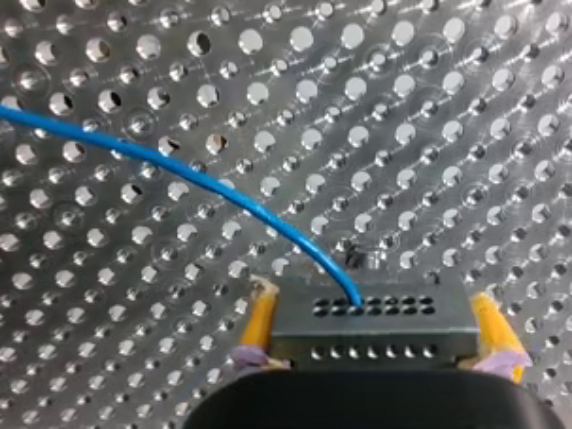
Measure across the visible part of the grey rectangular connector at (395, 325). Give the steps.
True size ~ 4.2 cm
Edges: (269, 325), (474, 325)
Apparent size = 474 - 269 = 205 px
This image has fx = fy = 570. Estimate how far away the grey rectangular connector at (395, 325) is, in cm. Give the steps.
Distance = focal length * true size / apparent size = 570 * 4.2 / 205 = 11.7 cm
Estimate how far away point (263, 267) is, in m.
0.27
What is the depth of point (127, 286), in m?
0.27
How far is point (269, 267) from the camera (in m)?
0.27
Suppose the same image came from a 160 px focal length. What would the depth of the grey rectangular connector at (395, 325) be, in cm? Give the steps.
Distance = focal length * true size / apparent size = 160 * 4.2 / 205 = 3.3 cm
